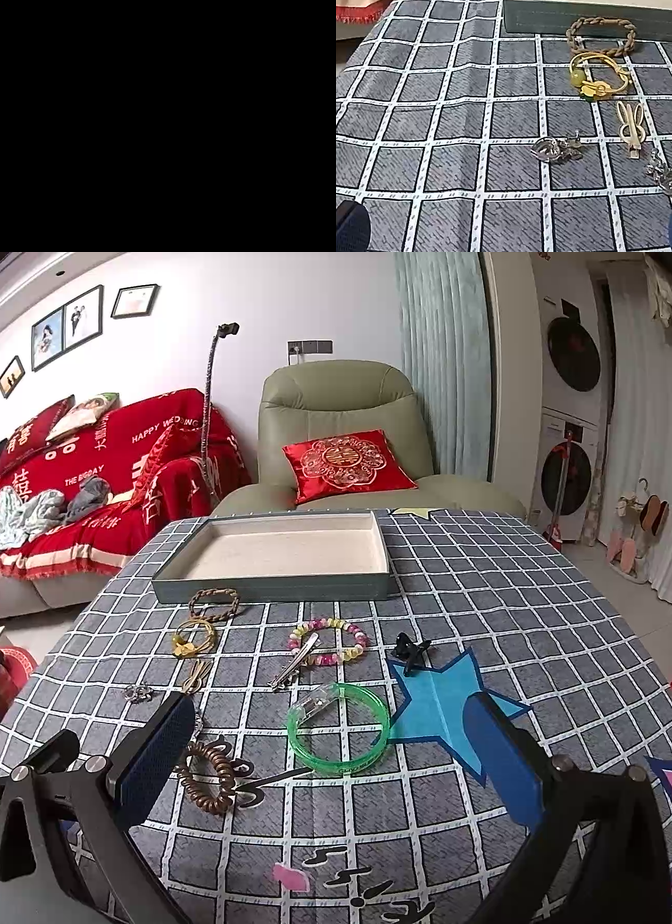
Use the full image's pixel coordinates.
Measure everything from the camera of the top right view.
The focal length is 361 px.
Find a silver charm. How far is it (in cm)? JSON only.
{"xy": [554, 150], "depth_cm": 23.2}
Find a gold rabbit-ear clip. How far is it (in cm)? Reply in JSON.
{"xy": [632, 128], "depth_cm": 24.4}
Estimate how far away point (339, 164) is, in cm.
22.4
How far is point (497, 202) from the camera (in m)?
0.205
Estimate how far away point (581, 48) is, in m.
0.327
